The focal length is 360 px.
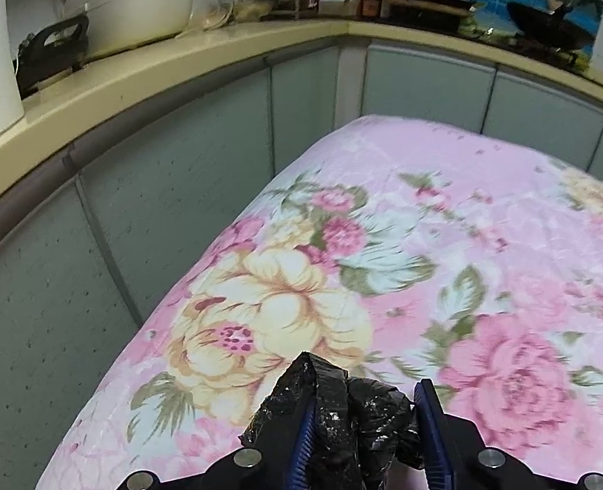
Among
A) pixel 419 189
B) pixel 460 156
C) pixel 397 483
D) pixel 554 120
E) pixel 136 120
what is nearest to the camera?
pixel 397 483

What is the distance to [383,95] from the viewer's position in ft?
3.193

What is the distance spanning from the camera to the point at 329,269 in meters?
0.205

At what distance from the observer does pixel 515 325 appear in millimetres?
168

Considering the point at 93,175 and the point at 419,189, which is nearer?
the point at 419,189

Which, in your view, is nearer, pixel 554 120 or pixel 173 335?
pixel 173 335

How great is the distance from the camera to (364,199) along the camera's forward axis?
0.257m

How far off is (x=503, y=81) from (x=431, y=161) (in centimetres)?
76.5

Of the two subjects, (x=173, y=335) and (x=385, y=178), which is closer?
(x=173, y=335)

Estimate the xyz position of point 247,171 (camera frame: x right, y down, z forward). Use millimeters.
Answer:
(-100, -133, 634)

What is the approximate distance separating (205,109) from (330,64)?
559mm

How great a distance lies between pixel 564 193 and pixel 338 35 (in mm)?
787

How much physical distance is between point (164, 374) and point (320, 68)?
0.860 meters

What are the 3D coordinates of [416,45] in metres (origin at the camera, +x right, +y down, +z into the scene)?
(0.287, -0.570, 0.854)

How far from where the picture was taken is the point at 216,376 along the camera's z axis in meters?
0.156

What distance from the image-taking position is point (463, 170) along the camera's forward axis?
29.3 cm

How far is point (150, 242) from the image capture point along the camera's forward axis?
1.393ft

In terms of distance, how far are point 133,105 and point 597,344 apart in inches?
17.43

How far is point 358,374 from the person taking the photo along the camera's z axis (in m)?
0.156

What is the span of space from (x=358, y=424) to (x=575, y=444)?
12.0 centimetres

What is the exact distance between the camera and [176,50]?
447 mm

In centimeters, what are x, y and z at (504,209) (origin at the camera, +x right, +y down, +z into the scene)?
(15.9, -3.3, 25.3)

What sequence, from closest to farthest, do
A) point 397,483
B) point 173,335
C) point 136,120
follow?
1. point 397,483
2. point 173,335
3. point 136,120
